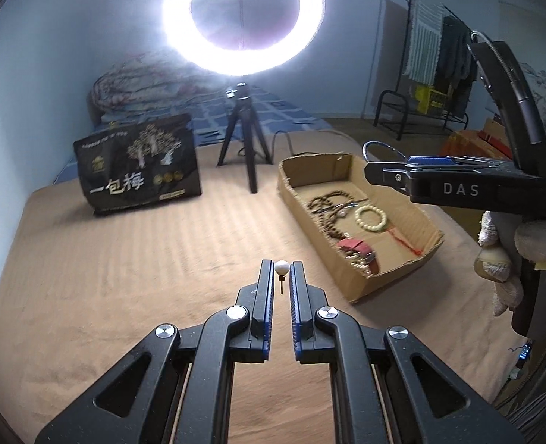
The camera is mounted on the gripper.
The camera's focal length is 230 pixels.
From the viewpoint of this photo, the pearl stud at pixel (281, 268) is 124 millimetres away.
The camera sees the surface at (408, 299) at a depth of 261 millimetres.
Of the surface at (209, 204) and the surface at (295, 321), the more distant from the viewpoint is the surface at (209, 204).
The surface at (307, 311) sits 85 millimetres from the camera.
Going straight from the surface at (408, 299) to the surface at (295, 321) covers 260 millimetres.
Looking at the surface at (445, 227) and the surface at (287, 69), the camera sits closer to the surface at (445, 227).
